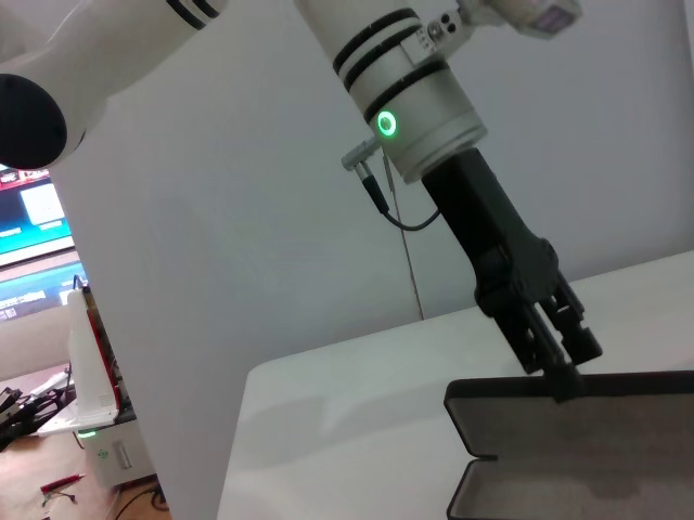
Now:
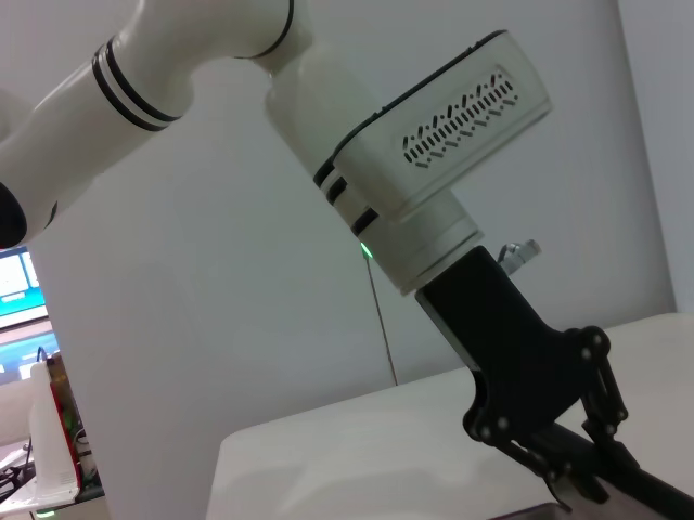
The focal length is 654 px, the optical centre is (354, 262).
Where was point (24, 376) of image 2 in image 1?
[63, 302]
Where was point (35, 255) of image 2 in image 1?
[60, 185]
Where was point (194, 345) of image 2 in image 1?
[220, 277]
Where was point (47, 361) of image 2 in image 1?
[82, 289]
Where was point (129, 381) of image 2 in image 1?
[157, 312]
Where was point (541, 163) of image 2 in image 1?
[581, 89]
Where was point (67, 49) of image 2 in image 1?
out of view
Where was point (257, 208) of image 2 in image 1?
[281, 139]
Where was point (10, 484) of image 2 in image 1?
[53, 405]
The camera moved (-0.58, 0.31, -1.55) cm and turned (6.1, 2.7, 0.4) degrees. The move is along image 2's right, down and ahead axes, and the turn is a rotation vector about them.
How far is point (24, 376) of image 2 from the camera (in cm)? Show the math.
Match in image 1: (63, 302)
Lens distortion: small
Corrected for the turn = (63, 302) rotated by (-6.1, -2.7, -0.4) degrees = (22, 377)
Disparity in x = 22 - 24 = -2 px, too small to triangulate
Estimated depth: about 397.1 cm
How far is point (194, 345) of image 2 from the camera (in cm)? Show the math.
Match in image 1: (220, 277)
Lens distortion: small
Corrected for the turn = (220, 277) rotated by (-6.1, -2.7, -0.4) degrees = (187, 349)
Disparity in x = 187 - 194 = -7 px, too small to triangulate
Estimated depth: about 78.6 cm
